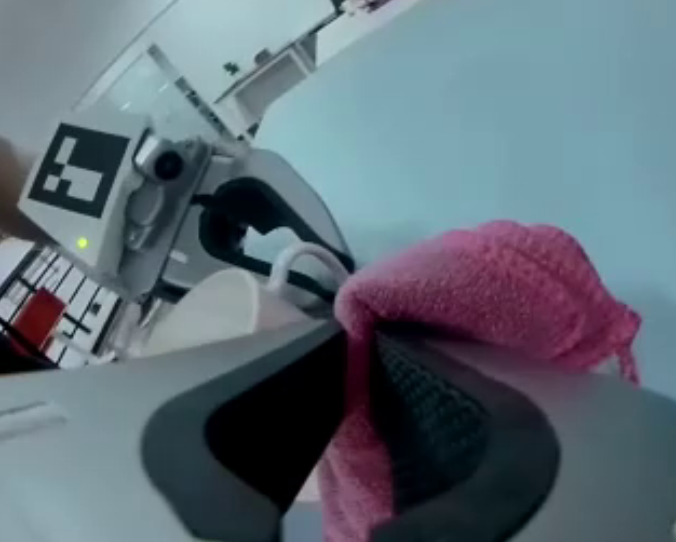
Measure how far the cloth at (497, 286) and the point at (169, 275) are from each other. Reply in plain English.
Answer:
Estimated: 6.5 inches.
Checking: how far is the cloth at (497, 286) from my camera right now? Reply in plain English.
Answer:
Approximately 3.5 inches.
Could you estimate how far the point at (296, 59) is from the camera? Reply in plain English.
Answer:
Estimated at 144.2 inches.
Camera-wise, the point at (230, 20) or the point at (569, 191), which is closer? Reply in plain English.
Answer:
The point at (569, 191), by the look of it.
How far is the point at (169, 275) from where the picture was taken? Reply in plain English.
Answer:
Somewhere near 7.1 inches.
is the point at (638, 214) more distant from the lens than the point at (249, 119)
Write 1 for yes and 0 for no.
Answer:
0
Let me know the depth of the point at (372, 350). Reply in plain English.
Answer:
4.3 inches or so.
